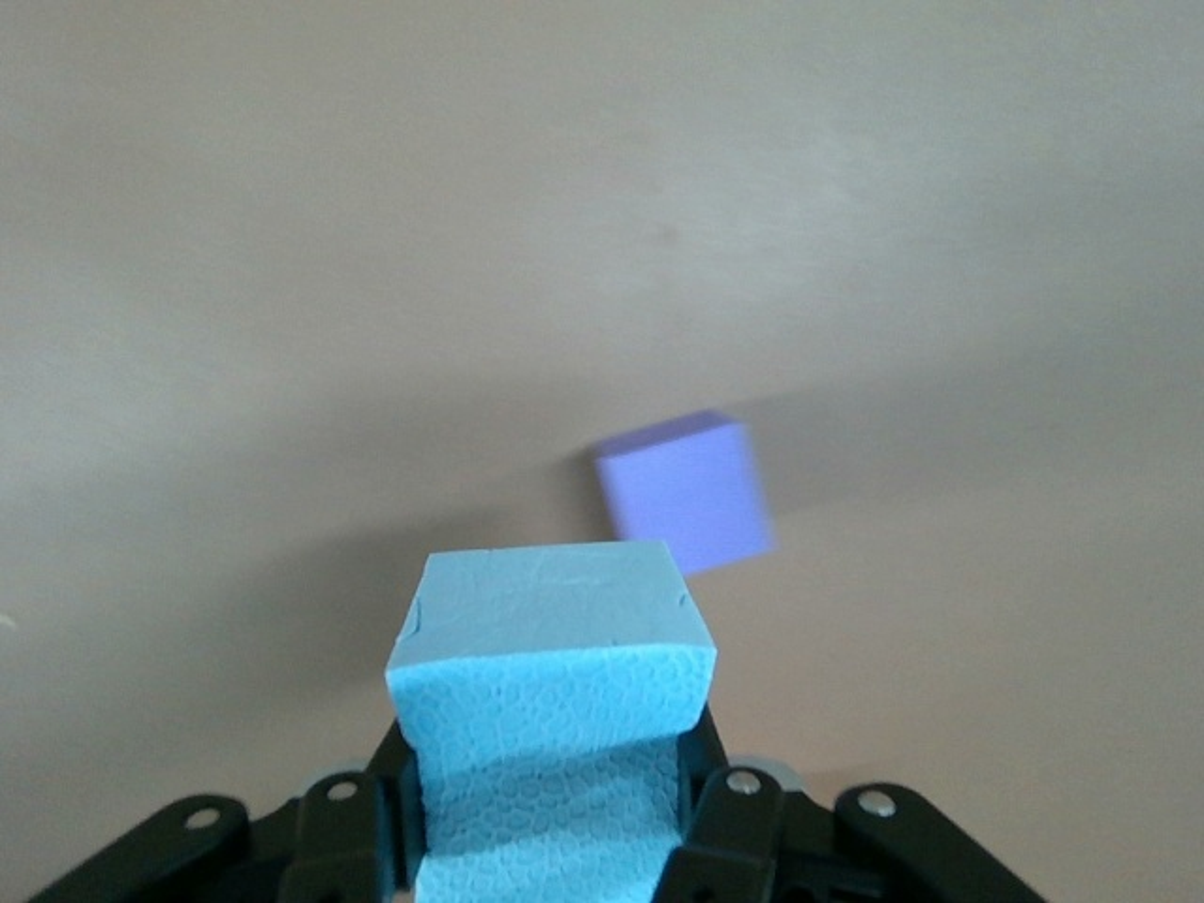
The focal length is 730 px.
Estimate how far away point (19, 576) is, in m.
0.352
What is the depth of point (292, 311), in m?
0.344
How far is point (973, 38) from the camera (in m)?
0.349
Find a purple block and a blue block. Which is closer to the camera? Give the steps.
Purple block: pixel (687, 493), depth: about 31.5 cm
Blue block: pixel (550, 706), depth: about 12.9 cm
Comparison: 12.9 < 31.5
Closer to the camera: blue block
